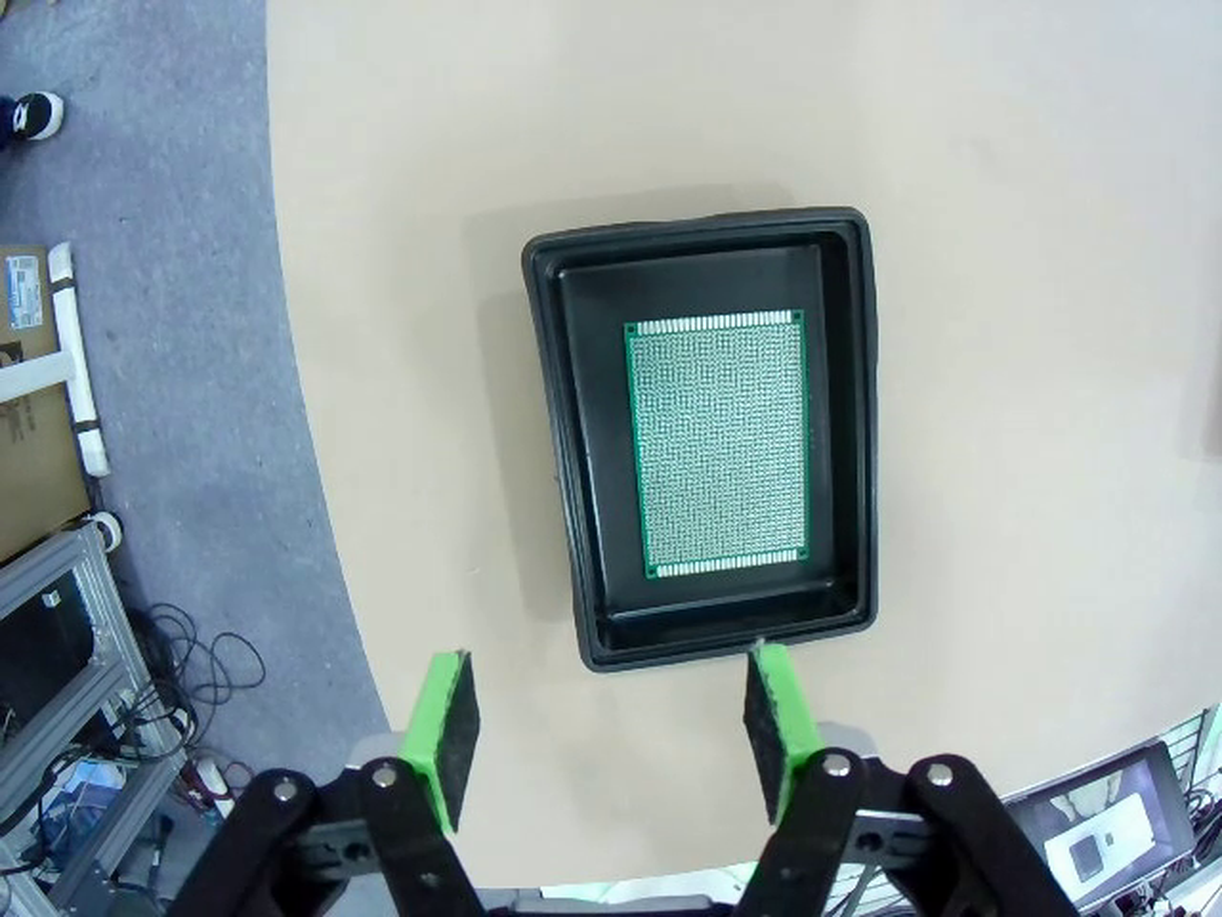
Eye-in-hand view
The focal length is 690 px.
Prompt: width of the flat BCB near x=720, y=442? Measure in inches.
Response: 3.2

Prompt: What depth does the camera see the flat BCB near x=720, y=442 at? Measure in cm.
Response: 30.3

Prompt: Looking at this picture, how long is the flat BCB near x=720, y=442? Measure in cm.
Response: 11.8

